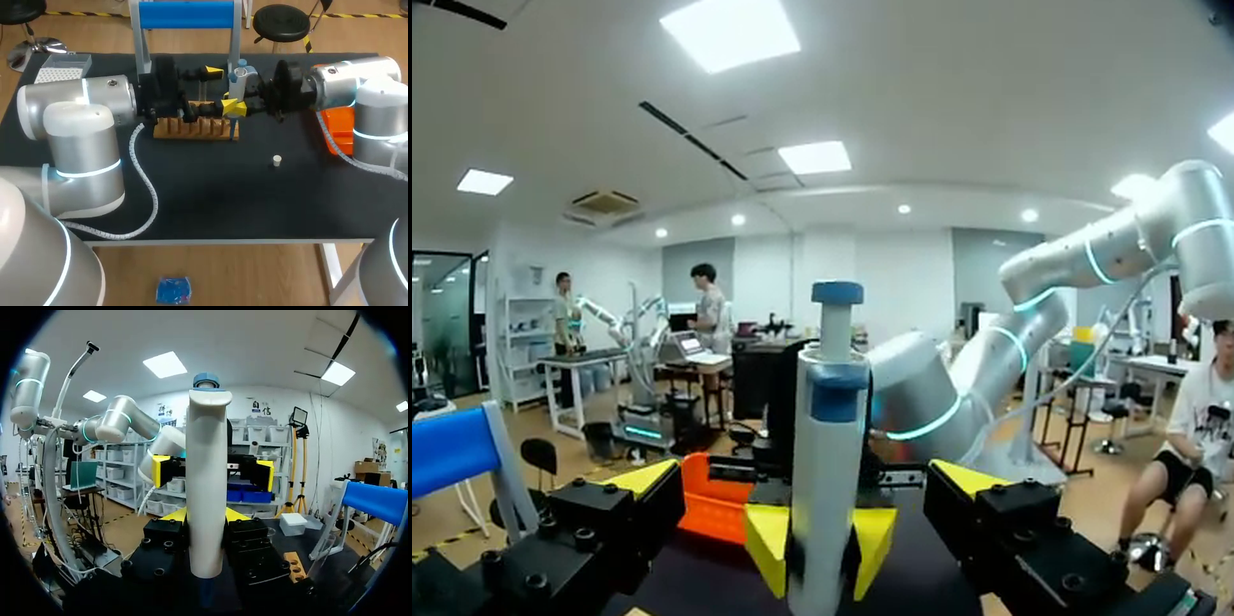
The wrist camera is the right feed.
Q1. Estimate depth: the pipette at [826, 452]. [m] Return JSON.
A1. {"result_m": 0.10}

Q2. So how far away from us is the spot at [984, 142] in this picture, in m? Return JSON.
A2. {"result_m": 2.51}

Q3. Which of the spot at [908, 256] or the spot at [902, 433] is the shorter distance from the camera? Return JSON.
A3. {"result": "spot at [902, 433]"}

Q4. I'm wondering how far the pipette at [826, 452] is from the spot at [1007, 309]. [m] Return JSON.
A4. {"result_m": 5.69}

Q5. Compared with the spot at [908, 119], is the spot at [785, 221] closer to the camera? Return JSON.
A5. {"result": false}

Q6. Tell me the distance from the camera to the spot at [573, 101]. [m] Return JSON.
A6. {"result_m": 1.48}

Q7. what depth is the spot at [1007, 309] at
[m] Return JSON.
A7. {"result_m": 4.92}

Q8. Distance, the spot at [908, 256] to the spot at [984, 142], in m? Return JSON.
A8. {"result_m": 2.80}

